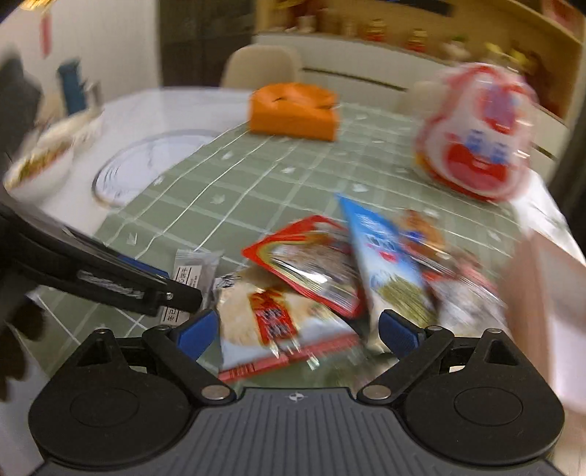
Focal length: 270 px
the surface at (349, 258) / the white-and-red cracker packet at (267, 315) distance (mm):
86
